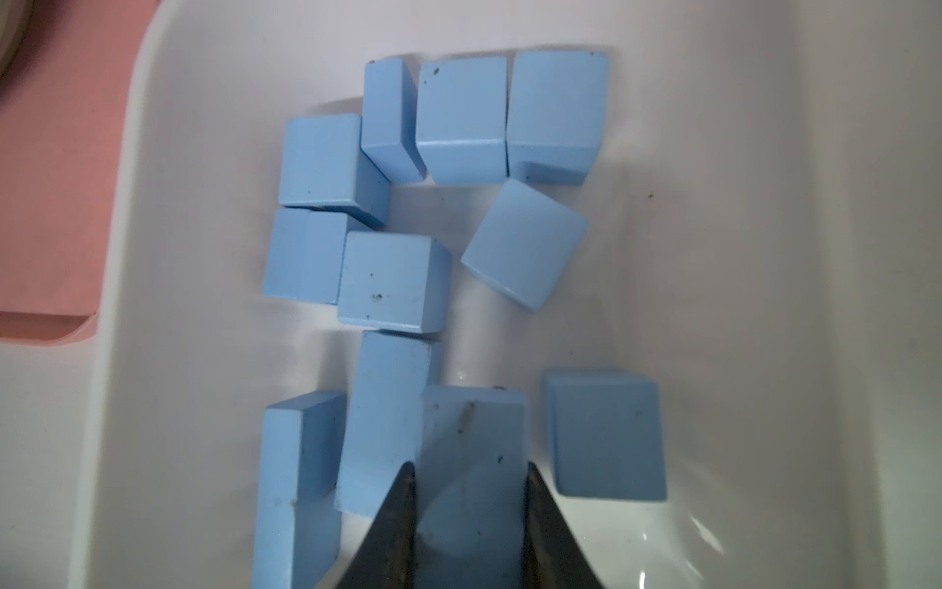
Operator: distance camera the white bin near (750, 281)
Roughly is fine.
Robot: 0.12 metres
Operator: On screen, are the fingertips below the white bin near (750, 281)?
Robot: Yes
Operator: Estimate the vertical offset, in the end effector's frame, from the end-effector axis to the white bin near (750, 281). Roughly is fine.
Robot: Up by 0.04 metres
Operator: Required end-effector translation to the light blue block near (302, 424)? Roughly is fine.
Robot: Left by 0.06 metres / up by 0.00 metres / forward by 0.02 metres
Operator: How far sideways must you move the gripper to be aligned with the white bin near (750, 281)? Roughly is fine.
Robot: Right by 0.10 metres
